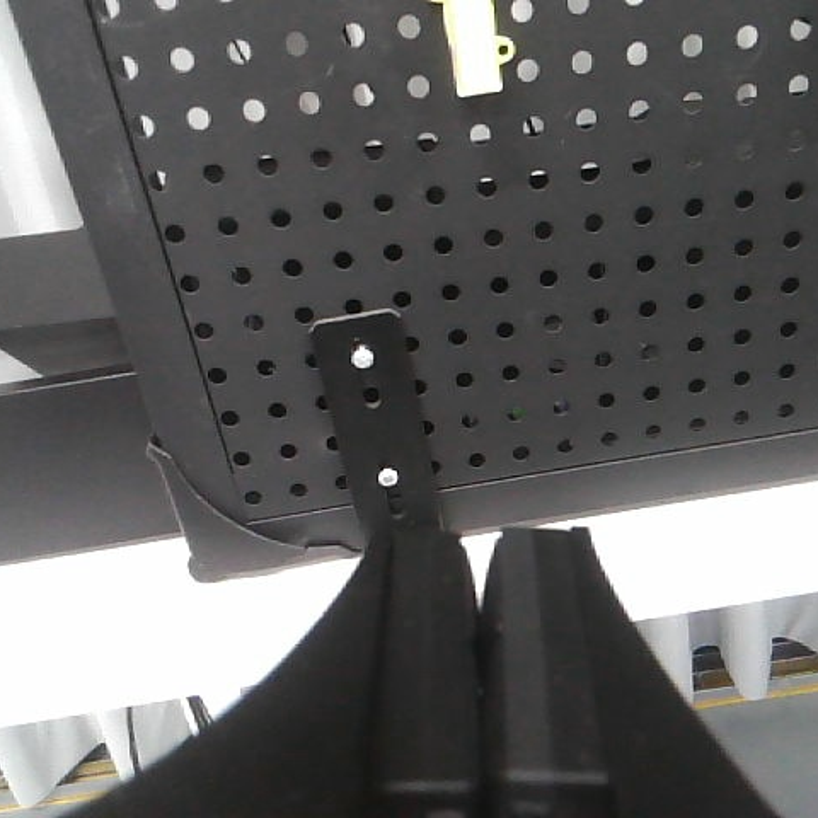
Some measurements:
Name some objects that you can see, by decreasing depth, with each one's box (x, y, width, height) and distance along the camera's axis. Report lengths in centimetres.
1. black metal bracket: [147, 440, 211, 143], 30.2 cm
2. black metal bracket: [312, 310, 129, 230], 27.5 cm
3. yellow plastic part: [431, 0, 85, 97], 22.2 cm

